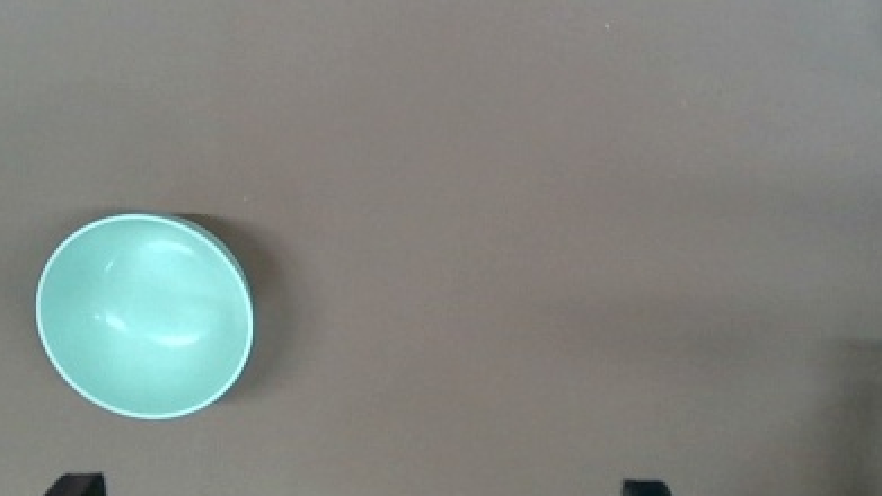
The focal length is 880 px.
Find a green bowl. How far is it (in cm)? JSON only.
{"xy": [145, 312], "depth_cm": 58.8}
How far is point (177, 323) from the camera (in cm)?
59.0
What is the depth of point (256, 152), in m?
0.566
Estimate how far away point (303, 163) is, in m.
0.567
